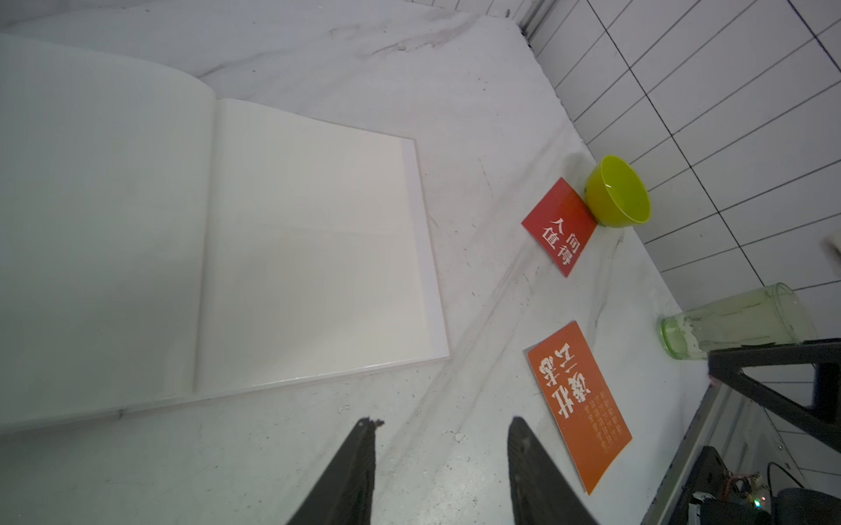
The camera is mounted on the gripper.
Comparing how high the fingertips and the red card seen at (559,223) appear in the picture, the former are lower.
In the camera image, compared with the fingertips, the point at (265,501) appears lower.
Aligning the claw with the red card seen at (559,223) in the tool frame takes 7.0 in right and 2.1 in down.
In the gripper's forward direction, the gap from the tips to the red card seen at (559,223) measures 13.2 in.
